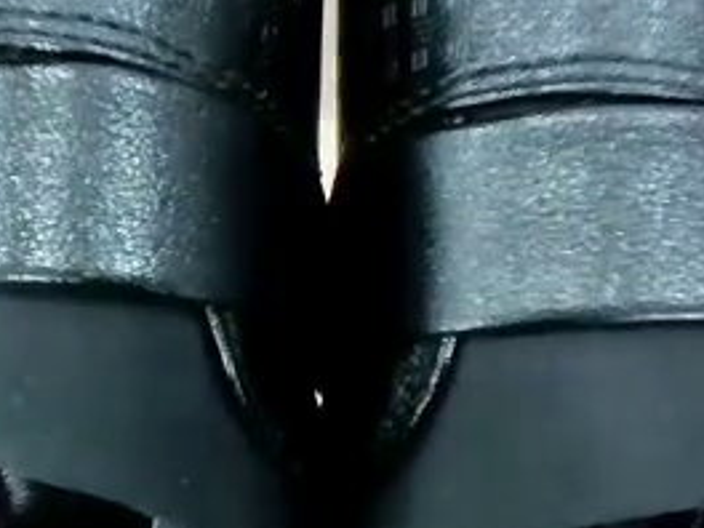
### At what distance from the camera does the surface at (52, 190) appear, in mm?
86 mm

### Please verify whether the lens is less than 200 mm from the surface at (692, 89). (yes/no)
yes

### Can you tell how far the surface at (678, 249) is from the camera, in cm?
8.7 cm

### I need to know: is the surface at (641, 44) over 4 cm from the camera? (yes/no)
yes

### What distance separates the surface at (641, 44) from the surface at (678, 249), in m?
0.021 m

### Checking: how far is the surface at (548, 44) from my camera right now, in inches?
3.7 in

